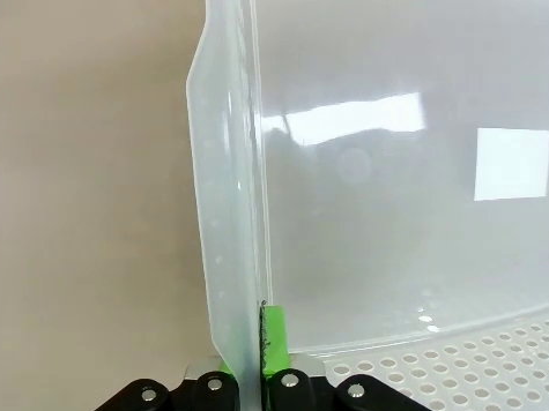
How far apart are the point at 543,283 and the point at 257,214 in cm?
18.8

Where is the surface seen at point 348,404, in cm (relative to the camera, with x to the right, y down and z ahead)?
(1.9, 4.9, 9.4)

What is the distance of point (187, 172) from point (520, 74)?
0.592ft

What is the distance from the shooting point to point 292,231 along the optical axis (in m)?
0.203

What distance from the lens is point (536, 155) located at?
204 millimetres

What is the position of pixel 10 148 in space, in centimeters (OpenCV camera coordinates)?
(-13.4, -3.0, 18.4)

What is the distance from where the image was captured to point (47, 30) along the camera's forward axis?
0.558ft

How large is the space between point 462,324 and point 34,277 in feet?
0.811

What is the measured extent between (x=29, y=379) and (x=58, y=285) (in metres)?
0.079

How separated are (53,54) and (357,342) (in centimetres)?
21.8

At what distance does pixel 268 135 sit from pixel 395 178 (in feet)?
0.214

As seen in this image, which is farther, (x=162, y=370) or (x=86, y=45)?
(x=162, y=370)

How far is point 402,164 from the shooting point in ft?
0.647

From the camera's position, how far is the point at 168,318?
0.209 m

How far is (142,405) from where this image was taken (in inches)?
3.54

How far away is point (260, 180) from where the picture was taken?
19.5 centimetres

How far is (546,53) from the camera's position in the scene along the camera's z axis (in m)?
0.188

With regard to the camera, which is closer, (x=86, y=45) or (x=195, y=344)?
(x=86, y=45)

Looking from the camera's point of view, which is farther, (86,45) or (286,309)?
(286,309)

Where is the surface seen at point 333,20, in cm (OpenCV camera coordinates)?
(2.8, -8.4, 17.8)

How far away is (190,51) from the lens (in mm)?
177
